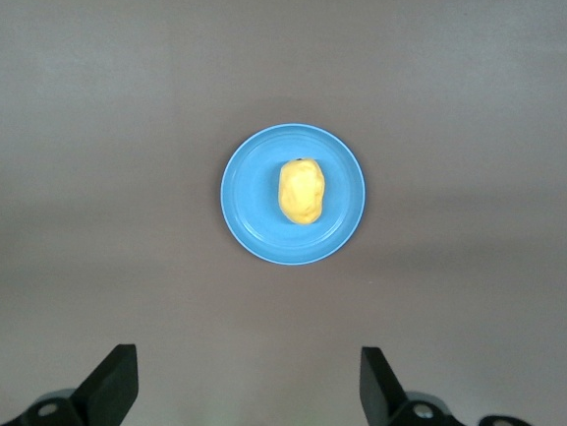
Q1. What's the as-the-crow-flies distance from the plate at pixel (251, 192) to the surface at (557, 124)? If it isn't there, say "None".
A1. That's roughly 0.428 metres.

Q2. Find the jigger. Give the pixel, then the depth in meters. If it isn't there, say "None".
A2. None

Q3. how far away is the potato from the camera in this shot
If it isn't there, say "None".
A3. Roughly 0.487 metres from the viewpoint.

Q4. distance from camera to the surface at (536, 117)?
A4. Roughly 0.516 metres from the viewpoint.

